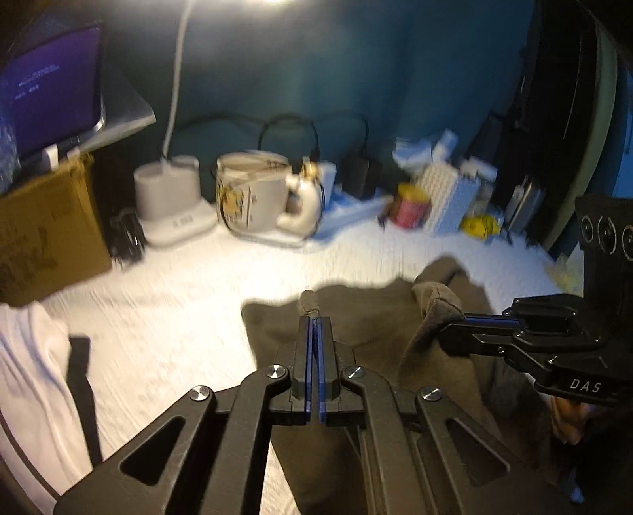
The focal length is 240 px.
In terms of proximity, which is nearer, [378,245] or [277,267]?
[277,267]

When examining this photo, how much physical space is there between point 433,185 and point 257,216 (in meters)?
0.286

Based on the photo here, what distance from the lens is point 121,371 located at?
13.2cm

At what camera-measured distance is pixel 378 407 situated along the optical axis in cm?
6.2

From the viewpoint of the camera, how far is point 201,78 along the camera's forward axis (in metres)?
0.204

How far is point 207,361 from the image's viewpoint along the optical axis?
0.165 metres

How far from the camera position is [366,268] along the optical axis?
290mm

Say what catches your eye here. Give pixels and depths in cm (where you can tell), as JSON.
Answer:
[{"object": "white cloth", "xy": [32, 365]}, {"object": "cardboard box", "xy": [44, 234]}, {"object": "white table", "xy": [190, 317], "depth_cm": 19.0}, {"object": "printed mug", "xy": [253, 194], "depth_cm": 26.2}, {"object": "dark brown garment", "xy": [368, 317]}]

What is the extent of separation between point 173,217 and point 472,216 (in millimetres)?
510

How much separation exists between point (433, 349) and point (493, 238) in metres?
0.472

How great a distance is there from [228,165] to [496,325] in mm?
295

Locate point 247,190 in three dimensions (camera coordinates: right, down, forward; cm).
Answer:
(-7.5, -8.0, 25.7)

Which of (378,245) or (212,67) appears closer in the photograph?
(212,67)

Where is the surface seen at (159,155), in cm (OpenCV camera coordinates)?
(-19.8, -13.5, 24.3)

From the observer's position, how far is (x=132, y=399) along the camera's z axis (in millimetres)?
120

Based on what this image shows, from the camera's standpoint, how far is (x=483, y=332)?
10.8cm

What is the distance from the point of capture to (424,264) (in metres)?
0.321
